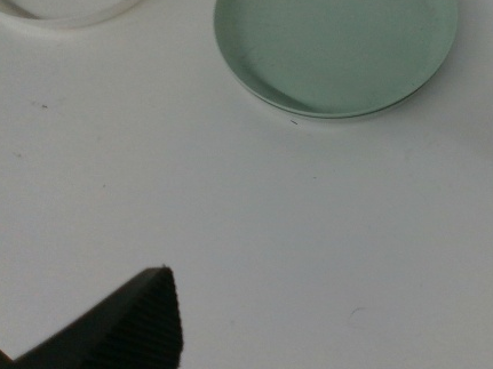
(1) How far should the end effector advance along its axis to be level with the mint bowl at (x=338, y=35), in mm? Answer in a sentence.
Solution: Only counting the approach direction, the mint bowl at (x=338, y=35) is forward of the fingertip plane by 322 mm.
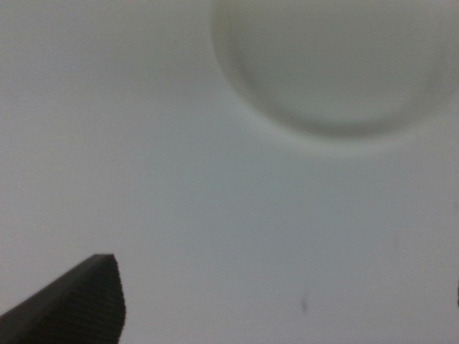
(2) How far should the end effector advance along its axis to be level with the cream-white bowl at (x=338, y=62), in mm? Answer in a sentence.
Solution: Only counting the approach direction, the cream-white bowl at (x=338, y=62) is forward of the fingertip plane by 210 mm.
